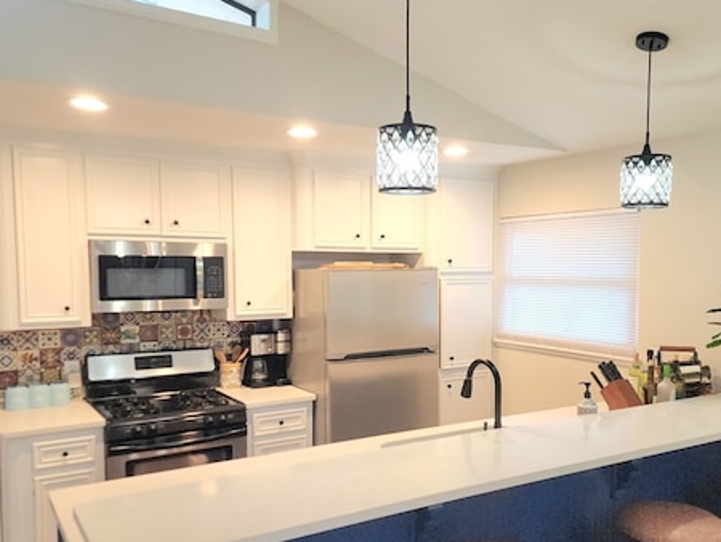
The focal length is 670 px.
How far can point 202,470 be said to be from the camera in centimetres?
232

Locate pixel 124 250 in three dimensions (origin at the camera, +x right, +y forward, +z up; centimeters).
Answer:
(-126, 371, 10)

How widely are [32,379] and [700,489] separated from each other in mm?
3465

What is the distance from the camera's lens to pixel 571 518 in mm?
2483

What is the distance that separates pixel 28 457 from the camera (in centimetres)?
326

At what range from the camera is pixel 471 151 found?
3.96m

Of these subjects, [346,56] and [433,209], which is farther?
[433,209]

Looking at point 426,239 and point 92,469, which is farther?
point 426,239

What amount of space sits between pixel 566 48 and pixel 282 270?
208cm

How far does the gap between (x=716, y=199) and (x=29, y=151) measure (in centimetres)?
345

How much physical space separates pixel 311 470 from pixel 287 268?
215 centimetres

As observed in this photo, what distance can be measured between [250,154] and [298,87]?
0.92 meters

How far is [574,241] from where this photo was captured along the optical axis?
4.20 metres

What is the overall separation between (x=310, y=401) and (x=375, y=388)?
15.4 inches

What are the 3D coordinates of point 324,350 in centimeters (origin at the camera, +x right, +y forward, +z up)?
(-20, 386, -46)

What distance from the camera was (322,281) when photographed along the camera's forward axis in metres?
3.89

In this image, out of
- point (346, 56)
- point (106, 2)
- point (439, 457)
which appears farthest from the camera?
point (346, 56)

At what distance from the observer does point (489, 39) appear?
116 inches

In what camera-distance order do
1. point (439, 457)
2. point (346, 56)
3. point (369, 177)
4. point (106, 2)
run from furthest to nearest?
point (369, 177) → point (346, 56) → point (106, 2) → point (439, 457)

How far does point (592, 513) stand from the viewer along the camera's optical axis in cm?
253

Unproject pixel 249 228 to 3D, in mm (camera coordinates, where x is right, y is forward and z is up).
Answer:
(-651, 4040, 246)

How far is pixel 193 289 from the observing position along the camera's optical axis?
3921 millimetres
